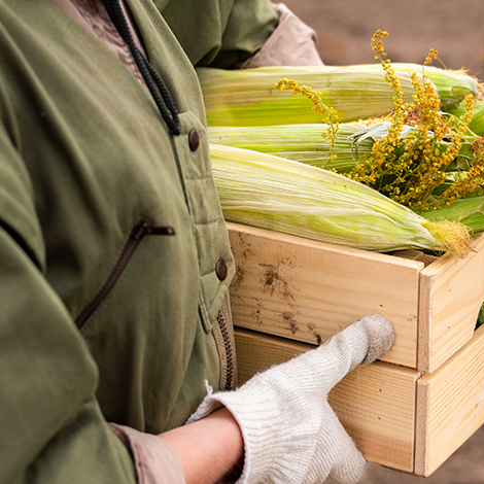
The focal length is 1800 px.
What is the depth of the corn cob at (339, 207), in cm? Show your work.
Edge pixels: (214, 180), (469, 236)
True size ≈ 19.4 cm
Size in pixels = √((469 - 214)² + (236 - 180)²) = 261 px
Depth = focal length × true size / size in pixels = 1800 × 19.4 / 261 = 133.8 cm
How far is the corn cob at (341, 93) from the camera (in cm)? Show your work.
Edge pixels: (203, 97), (478, 91)
True size ≈ 22.9 cm
Size in pixels = √((478 - 203)² + (97 - 91)²) = 275 px
Depth = focal length × true size / size in pixels = 1800 × 22.9 / 275 = 149.9 cm
